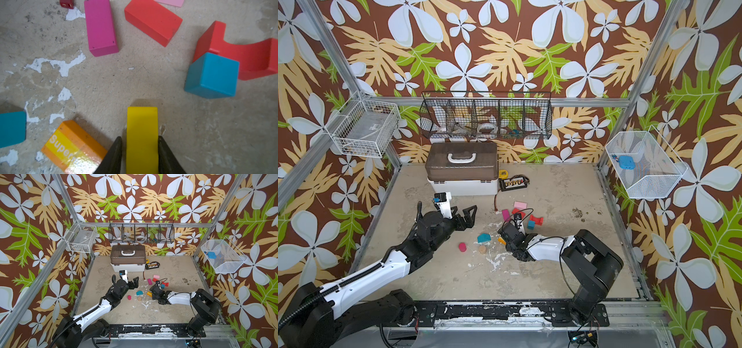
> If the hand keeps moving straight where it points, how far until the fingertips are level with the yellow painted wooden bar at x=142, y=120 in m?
0.005
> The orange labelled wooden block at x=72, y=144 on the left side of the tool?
yes
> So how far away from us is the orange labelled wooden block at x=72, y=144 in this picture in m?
0.085
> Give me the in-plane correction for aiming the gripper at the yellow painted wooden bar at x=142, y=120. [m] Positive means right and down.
[0.004, -0.022]
